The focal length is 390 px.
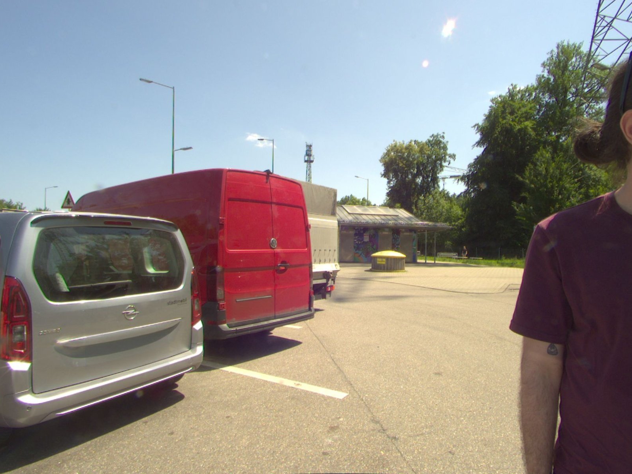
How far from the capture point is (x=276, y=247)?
5612mm

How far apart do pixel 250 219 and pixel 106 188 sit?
3460mm

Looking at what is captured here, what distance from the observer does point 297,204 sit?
6072 mm

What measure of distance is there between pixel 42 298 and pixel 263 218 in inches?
115

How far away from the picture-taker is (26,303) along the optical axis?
9.26 feet

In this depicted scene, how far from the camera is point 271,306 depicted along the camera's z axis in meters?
5.48

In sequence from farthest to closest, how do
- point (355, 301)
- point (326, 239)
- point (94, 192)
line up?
point (355, 301), point (326, 239), point (94, 192)

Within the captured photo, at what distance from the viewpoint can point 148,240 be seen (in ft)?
12.1

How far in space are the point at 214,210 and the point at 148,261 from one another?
149 cm

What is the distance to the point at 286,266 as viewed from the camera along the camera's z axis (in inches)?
224

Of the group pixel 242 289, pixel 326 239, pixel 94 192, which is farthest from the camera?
pixel 326 239

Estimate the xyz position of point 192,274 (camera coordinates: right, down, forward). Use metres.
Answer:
(-1.29, 0.38, 4.14)

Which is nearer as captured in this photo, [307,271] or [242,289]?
[242,289]

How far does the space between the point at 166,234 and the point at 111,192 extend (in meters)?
3.75

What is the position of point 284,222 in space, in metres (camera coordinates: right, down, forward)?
(-0.47, -0.21, 5.79)

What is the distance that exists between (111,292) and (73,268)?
31 centimetres

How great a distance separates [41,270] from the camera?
295cm

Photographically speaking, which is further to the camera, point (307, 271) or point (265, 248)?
point (307, 271)

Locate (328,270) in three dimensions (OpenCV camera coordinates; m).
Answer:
(0.30, 0.76, 9.12)

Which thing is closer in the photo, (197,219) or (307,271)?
(197,219)

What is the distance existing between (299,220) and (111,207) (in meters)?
3.32

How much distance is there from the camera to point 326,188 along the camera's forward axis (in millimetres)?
9248

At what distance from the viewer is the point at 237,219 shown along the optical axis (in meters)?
5.18
